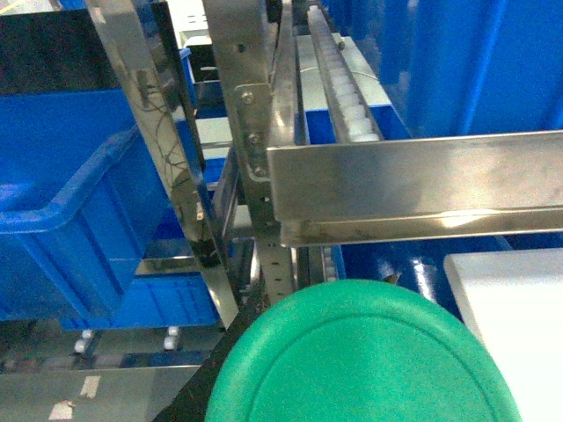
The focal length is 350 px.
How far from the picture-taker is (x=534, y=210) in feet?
0.97

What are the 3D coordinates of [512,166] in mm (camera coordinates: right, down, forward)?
(172, -40, 266)

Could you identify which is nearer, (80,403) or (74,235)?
(74,235)

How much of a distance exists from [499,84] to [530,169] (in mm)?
70

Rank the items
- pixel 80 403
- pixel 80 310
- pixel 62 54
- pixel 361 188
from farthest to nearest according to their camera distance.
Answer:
pixel 80 403 → pixel 62 54 → pixel 80 310 → pixel 361 188

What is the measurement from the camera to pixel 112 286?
0.41m

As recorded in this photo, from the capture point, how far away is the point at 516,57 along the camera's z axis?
0.24m

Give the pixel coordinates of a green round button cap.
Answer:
(356, 356)

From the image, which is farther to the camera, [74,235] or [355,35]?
[355,35]

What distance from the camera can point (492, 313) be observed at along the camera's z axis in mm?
355

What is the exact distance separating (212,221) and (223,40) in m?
0.24

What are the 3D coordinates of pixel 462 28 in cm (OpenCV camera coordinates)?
(11.5, -12.5, 22.9)

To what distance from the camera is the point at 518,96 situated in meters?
0.26

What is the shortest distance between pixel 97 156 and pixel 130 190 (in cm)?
6.3

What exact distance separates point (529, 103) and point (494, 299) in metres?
0.20

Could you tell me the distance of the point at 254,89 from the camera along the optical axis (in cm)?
35.8

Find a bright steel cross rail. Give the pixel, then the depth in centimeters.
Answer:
(414,185), 28.1 centimeters

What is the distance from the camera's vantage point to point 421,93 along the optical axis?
269 millimetres

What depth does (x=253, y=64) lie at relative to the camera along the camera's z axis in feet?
1.12
